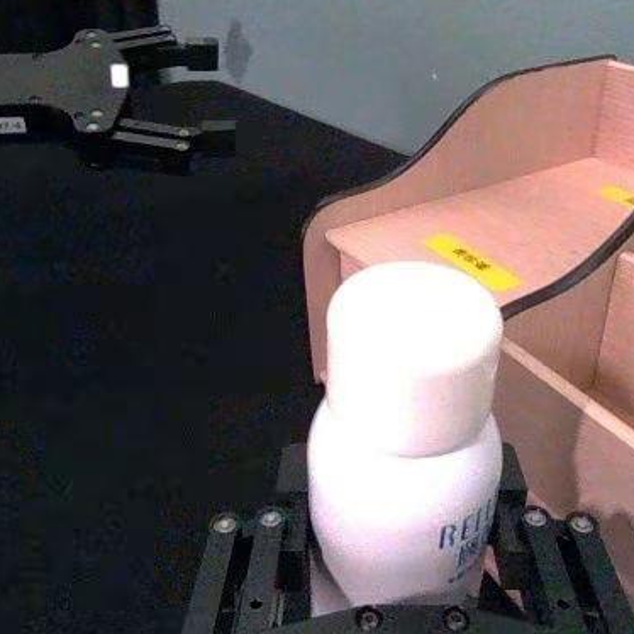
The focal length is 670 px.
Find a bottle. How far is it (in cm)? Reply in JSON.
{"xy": [402, 443], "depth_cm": 12.2}
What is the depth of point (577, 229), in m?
0.30
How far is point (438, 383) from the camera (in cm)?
11.6
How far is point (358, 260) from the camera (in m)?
0.28
